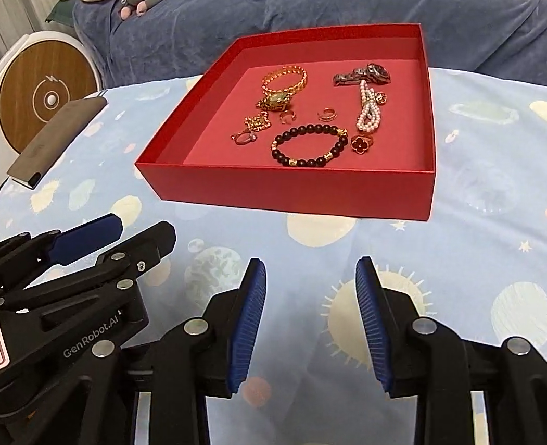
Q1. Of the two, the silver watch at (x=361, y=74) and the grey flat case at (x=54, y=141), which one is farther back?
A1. The grey flat case

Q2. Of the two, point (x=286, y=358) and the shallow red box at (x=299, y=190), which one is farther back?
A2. The shallow red box at (x=299, y=190)

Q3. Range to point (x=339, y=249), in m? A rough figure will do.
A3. 0.22 meters

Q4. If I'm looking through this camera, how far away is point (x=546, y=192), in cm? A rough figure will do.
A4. 18 centimeters

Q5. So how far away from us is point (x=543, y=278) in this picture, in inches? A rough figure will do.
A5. 6 inches

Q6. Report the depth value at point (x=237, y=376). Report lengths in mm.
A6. 77 millimeters

